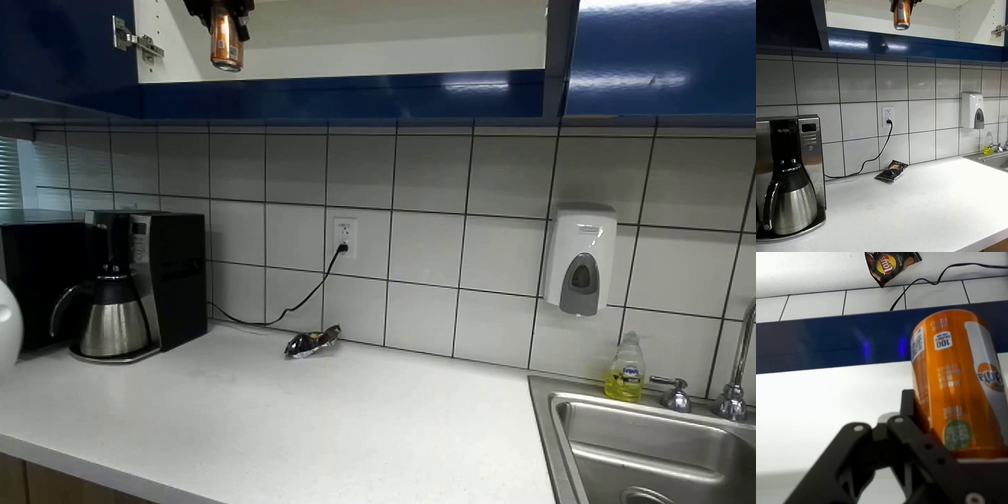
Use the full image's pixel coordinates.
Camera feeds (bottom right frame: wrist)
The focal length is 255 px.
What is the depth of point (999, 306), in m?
0.260
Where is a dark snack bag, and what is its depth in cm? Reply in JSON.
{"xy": [891, 267], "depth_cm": 79.5}
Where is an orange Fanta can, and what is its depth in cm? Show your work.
Location: (952, 367)
Endpoints: (916, 397), (1003, 379)
Size in the image = sqrt((1003 - 916)^2 + (397 - 379)^2) = 89 px
Real size ≈ 5.0 cm
Depth = focal length * real size / size in the image = 255 * 5.0 / 89 = 14.3 cm
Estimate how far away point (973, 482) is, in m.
0.075
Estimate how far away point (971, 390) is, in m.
0.130
